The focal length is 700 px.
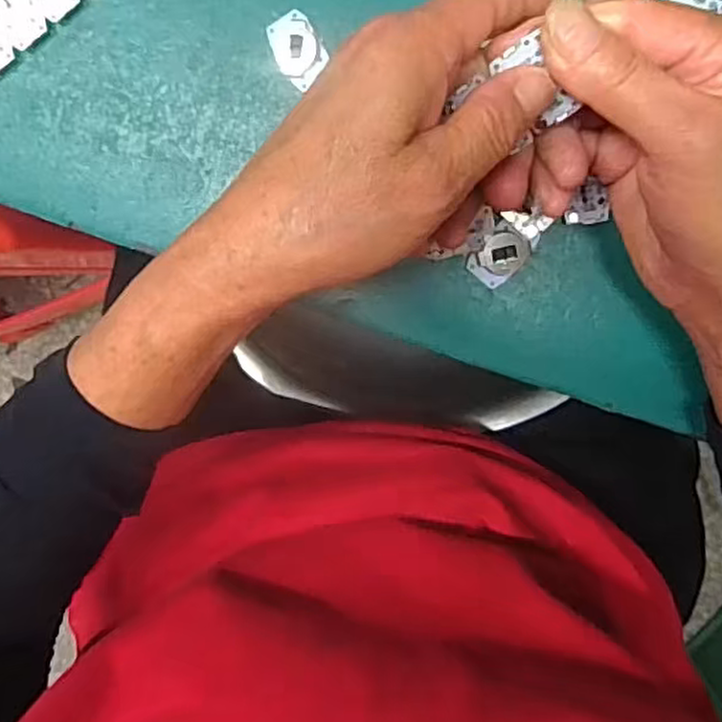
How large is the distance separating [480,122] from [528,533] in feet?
0.78

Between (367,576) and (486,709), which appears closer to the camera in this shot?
(486,709)

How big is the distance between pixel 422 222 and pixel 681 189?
2.91 inches

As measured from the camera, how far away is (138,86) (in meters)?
0.28

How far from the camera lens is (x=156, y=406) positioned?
23.2 centimetres

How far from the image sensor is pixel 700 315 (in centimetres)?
23.2

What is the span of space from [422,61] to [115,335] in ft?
0.40

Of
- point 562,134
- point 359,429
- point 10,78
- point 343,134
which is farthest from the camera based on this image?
point 359,429

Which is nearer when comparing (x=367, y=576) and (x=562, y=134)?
(x=562, y=134)

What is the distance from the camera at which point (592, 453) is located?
50.2 cm

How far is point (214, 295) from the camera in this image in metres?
0.20

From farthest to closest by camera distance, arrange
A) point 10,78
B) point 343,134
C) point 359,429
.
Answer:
point 359,429
point 10,78
point 343,134

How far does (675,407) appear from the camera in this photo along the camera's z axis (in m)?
0.29

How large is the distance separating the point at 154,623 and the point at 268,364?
27.1 cm

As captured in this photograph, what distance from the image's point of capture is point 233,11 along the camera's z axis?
271 mm

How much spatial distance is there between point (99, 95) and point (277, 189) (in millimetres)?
136

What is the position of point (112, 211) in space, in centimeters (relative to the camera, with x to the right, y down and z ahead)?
(-10.6, -6.4, 29.1)

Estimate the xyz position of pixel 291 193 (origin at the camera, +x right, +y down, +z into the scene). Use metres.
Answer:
(-0.019, -0.046, 0.190)

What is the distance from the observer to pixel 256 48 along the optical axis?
0.27 meters

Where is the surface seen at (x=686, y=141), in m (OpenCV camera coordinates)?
(0.088, -0.060, 0.188)

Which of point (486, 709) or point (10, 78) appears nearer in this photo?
point (486, 709)

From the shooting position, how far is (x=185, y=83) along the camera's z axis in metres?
0.28

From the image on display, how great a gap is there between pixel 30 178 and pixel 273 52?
0.12m
